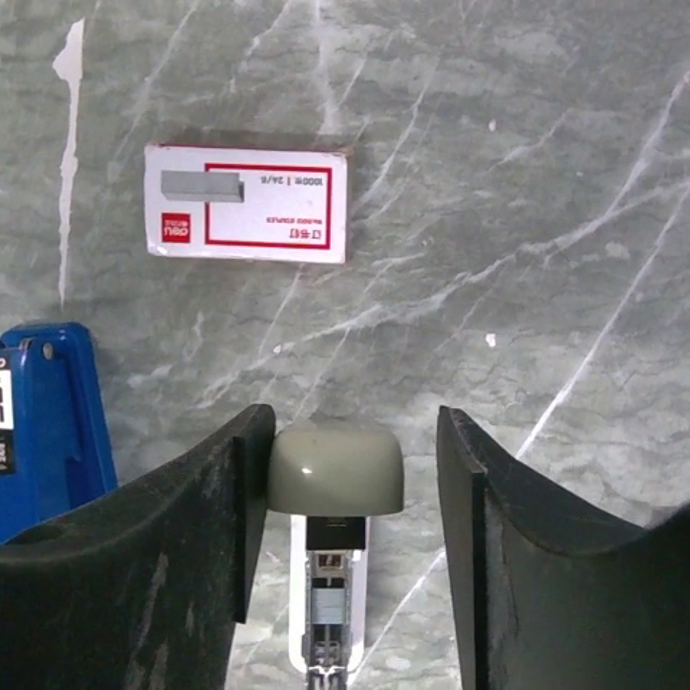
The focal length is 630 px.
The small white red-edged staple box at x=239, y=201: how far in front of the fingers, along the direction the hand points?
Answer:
88 mm
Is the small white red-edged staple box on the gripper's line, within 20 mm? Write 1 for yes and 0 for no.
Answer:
0
